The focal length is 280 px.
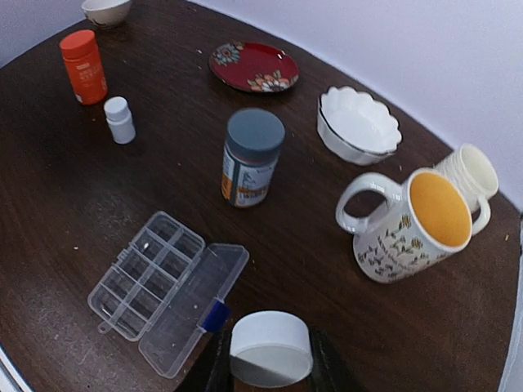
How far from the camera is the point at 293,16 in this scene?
20.45 inches

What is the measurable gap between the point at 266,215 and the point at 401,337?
8.75 inches

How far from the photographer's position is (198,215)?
305 millimetres

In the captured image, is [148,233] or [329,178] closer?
[148,233]

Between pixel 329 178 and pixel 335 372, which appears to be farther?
pixel 329 178

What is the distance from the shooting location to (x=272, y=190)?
0.340m

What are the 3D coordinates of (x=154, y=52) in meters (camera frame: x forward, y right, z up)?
(0.445, -0.209, 0.265)

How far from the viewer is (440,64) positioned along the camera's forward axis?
0.413 m

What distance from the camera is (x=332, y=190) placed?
1.174ft

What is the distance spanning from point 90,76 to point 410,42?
545mm

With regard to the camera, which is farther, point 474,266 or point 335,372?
point 474,266

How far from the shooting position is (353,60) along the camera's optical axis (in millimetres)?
519

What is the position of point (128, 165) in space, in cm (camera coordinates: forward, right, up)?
(31.9, -17.2, 3.6)

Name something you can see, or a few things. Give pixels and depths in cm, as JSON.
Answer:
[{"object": "cap", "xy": [270, 346], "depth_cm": 7.1}]

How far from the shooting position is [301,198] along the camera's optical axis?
0.343 m

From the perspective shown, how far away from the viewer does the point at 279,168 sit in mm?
360

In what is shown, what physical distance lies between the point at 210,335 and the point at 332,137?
0.280m

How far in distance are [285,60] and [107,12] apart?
387mm
